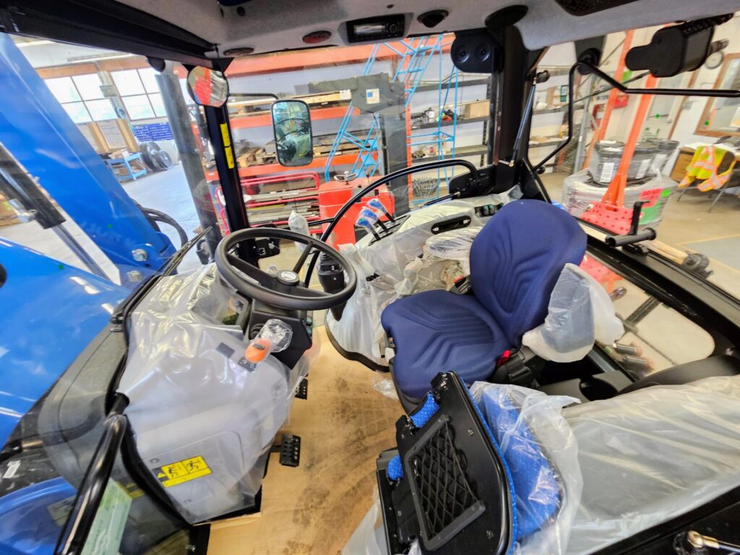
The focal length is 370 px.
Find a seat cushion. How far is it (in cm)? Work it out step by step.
Position in the image: (523, 262)
Opposite edges: (498, 322), (548, 203)
Span in pixels = √((548 − 498)² + (322 − 203)²) = 129 px
Physical span ≈ 45.0 cm
Distance from the camera = focal length × physical span / span in pixels = 370 × 45.0 / 129 = 129.1 cm
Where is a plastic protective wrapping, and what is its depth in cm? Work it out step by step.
Position in the image: (203, 395)
Opposite edges: (181, 275), (222, 513)
Span in pixels = √((222 − 181)² + (513 − 275)²) = 242 px
Physical span ≈ 68.3 cm
Distance from the camera = focal length × physical span / span in pixels = 370 × 68.3 / 242 = 104.4 cm
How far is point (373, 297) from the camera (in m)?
1.800
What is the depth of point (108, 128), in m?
1.383
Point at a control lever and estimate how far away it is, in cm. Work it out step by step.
Position in the image: (634, 230)
Opposite edges: (618, 246), (647, 201)
Span in pixels = √((647 − 618)² + (246 − 201)²) = 54 px
Physical span ≈ 19.8 cm
Distance from the camera = focal length × physical span / span in pixels = 370 × 19.8 / 54 = 135.7 cm
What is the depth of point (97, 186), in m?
1.305
